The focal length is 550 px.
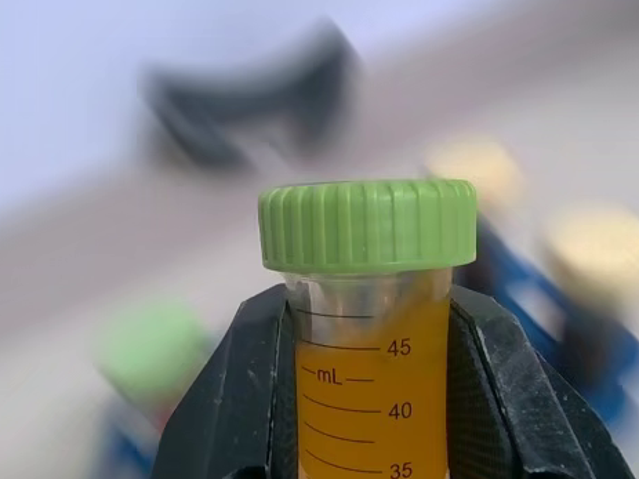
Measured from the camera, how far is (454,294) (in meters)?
0.09

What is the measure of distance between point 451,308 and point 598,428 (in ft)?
0.09

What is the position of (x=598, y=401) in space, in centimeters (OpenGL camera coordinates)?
(11.1, -6.5, -21.6)

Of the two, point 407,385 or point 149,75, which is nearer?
point 407,385

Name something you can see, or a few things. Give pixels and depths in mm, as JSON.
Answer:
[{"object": "yellow test tube", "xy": [371, 403], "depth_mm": 81}]

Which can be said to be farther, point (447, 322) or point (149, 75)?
point (149, 75)

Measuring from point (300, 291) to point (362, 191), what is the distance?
20 mm

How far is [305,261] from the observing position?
0.254 feet

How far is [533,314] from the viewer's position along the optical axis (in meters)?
0.25

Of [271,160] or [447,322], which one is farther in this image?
[271,160]

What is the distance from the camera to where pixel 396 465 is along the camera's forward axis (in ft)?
0.27

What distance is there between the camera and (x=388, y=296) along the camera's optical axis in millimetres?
78

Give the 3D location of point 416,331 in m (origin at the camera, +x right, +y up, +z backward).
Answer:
(0.014, -0.014, -0.080)

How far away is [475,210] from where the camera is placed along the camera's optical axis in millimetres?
83

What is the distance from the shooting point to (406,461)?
8.3 centimetres

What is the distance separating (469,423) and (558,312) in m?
0.19

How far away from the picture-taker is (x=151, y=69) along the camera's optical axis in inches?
20.29

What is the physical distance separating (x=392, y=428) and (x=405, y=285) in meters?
0.02
